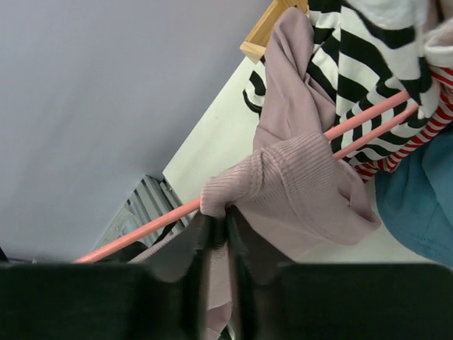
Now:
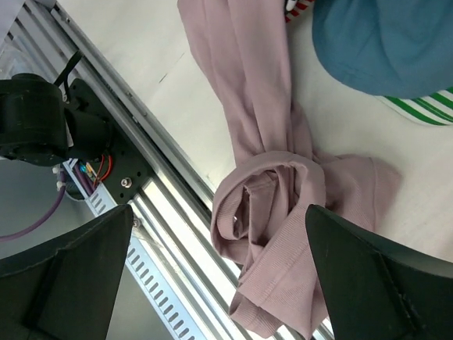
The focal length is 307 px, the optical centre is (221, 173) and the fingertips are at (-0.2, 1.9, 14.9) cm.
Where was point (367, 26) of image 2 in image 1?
[431, 202]
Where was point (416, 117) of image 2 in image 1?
out of view
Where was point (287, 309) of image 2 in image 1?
out of view
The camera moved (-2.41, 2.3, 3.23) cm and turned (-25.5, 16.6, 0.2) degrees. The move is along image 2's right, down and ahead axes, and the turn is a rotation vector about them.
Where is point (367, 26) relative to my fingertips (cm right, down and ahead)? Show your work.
Same point in image 1: (431, 202)
Lens distortion: small
Without the rotation = (431, 202) rotated by (25.5, -16.6, -0.2) degrees = (326, 65)
Shift in x = 326 - 367 = -41 px
Pixels from centre = 326 - 221 = 105 px
Depth = (focal length * move right - pixels from centre * move ahead) / shift = (307 * (-2.41) - 105 * 3.23) / (-41) = (-739.87 - 339.15) / (-41) = -1079.02 / (-41) = 26.3 cm
Right of the camera ~ 12.7 cm
Down from the camera ~ -12.7 cm
Offset = (right, down, depth) - fingertips = (12.7, -12.7, 26.3) - (-0.2, 1.9, 14.9) = (12.9, -14.6, 11.4) cm
Between the fingers? no
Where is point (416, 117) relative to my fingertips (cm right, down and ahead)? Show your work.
Same point in image 1: out of view, so can't triangulate
Estimated depth ~ 26.6 cm
Right of the camera ~ 17.1 cm
Down from the camera ~ -4.9 cm
Offset = (right, down, depth) - fingertips = (17.1, -4.9, 26.6) - (-0.2, 1.9, 14.9) = (17.3, -6.8, 11.7) cm
Between the fingers? no
